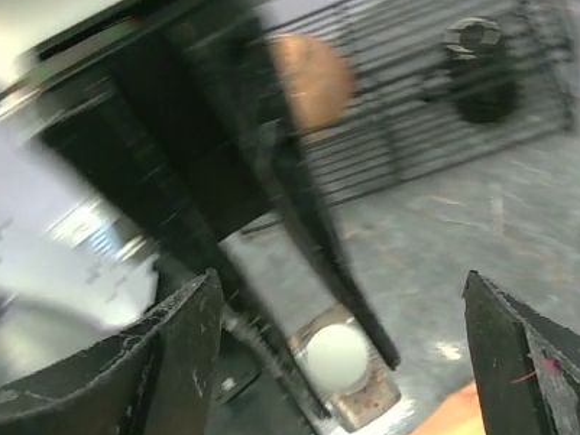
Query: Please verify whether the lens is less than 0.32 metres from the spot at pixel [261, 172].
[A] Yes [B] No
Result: [A] Yes
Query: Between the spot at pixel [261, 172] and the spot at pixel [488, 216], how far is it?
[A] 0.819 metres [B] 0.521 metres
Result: [B] 0.521 metres
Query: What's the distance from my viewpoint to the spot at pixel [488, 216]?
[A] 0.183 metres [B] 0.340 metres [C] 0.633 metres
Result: [C] 0.633 metres
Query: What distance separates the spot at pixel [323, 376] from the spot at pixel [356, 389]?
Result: 0.011 metres.
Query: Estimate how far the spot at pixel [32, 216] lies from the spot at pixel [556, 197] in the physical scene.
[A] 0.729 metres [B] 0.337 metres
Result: [A] 0.729 metres
